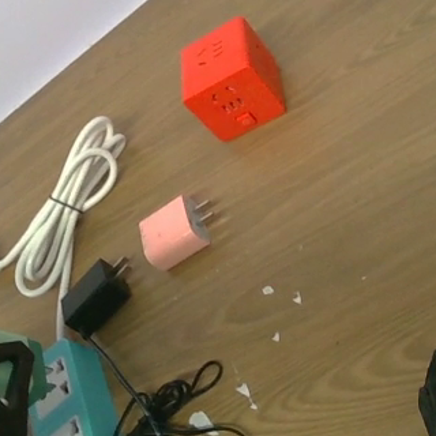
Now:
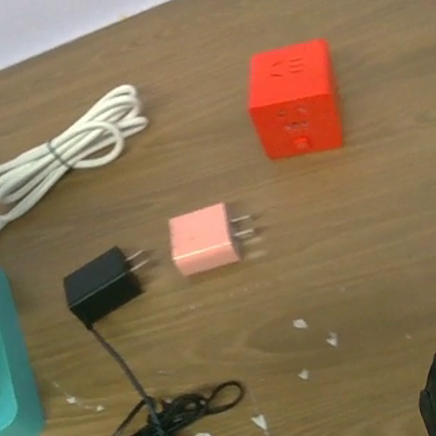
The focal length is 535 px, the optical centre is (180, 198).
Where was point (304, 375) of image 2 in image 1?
[277, 337]
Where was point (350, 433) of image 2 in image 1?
[323, 383]
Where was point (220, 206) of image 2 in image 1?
[179, 198]
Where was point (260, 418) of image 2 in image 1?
[244, 387]
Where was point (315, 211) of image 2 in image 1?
[269, 180]
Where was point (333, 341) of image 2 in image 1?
[298, 299]
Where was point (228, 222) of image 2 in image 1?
[189, 211]
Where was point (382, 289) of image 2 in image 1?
[336, 238]
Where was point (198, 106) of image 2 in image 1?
[159, 110]
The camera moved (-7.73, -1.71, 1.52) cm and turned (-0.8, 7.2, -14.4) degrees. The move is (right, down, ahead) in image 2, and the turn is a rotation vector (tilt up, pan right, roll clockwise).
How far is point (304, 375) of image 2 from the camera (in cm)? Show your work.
Match in image 1: (277, 337)
Lens distortion: small
Without the rotation = (277, 337) rotated by (0.8, -7.2, 14.4) degrees = (173, 339)
Parallax in x = 173 - 304 = -131 px
Pixels from centre = 173 - 180 = -7 px
Depth = (focal length * move right - pixels from centre * move ahead) / parallax = (535 * (-7.73) - (-7) * 1.52) / (-131) = (-4135.55 - (-10.64)) / (-131) = -4124.91 / (-131) = 31.5 cm
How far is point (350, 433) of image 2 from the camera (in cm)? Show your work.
Match in image 1: (323, 383)
Lens distortion: small
Without the rotation = (323, 383) rotated by (0.8, -7.2, 14.4) degrees = (205, 392)
Parallax in x = 205 - 350 = -145 px
Pixels from centre = 205 - 180 = 25 px
Depth = (focal length * move right - pixels from centre * move ahead) / parallax = (535 * (-7.73) - 25 * 1.52) / (-145) = (-4135.55 - 38) / (-145) = -4173.55 / (-145) = 28.8 cm
